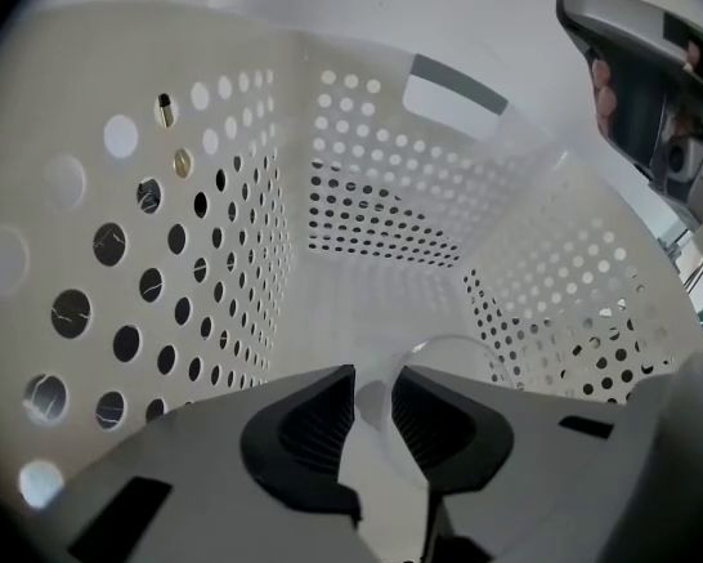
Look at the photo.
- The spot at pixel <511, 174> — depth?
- The camera is 13.0cm from the spot at pixel <511, 174>.
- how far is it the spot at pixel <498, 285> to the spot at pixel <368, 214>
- Roughly 16.6cm.
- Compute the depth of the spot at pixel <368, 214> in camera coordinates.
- 18.7cm.
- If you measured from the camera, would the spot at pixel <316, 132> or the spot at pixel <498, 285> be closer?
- Should be the spot at pixel <316, 132>.
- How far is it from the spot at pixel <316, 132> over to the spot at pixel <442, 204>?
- About 13.2cm.
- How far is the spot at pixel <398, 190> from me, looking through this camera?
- Around 16.3cm.
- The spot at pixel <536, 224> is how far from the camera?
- 13.6cm from the camera.
